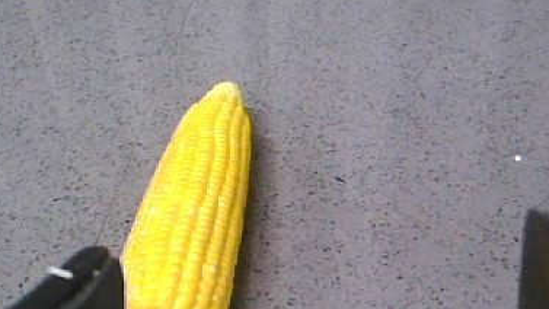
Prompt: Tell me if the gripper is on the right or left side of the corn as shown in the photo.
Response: right

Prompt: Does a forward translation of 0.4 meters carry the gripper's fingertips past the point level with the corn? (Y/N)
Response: Y

